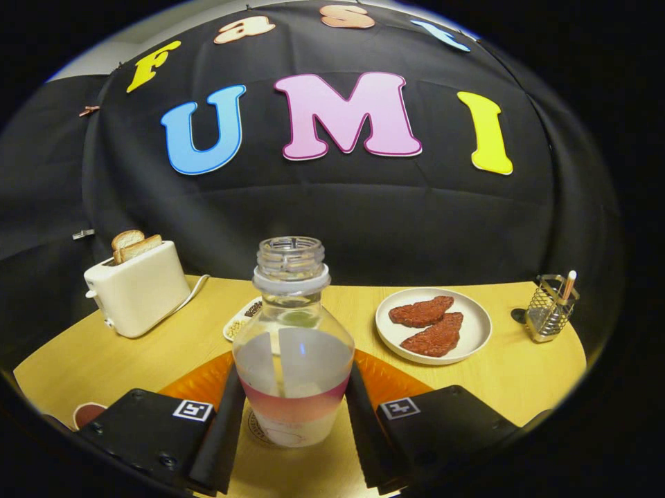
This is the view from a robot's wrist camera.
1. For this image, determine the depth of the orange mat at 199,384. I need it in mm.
around 78 millimetres
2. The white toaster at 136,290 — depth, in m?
around 0.286 metres
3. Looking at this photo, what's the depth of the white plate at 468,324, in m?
around 0.309 metres
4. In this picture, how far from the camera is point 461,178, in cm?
around 48.2 centimetres
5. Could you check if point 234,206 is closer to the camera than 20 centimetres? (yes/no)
no
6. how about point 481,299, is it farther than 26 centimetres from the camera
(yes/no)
yes
